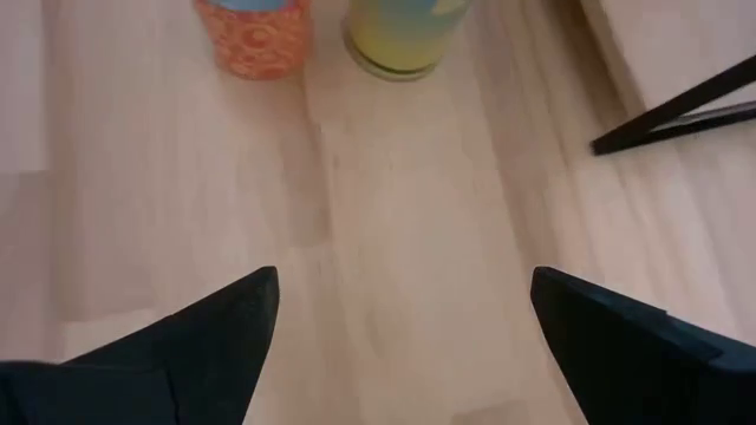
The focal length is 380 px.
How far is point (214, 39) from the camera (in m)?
0.20
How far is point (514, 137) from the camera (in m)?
0.25
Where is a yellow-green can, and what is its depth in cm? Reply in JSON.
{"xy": [408, 36], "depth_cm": 20.5}
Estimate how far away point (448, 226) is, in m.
0.23
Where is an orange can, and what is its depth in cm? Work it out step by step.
Pixel: (254, 34)
Edge pixels: (212, 40), (308, 40)
Size in pixels = 308 − 212 = 96 px
True size ≈ 5.2 cm
Distance = focal length × true size / size in pixels = 380 × 5.2 / 96 = 20.6 cm
